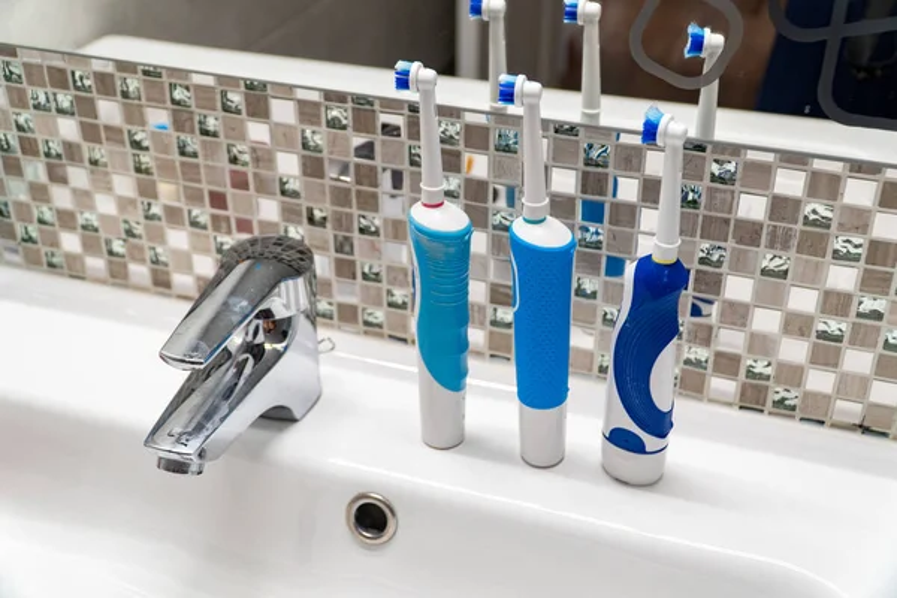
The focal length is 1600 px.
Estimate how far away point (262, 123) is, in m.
1.048
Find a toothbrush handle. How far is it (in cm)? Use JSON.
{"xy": [443, 329], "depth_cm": 94.5}
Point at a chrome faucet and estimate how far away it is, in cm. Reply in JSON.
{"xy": [242, 353], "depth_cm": 97.0}
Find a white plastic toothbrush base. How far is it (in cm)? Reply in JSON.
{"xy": [543, 435], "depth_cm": 96.2}
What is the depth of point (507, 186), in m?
1.007
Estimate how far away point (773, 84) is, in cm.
92.8
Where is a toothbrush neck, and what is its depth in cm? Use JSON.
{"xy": [670, 204], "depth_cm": 86.8}
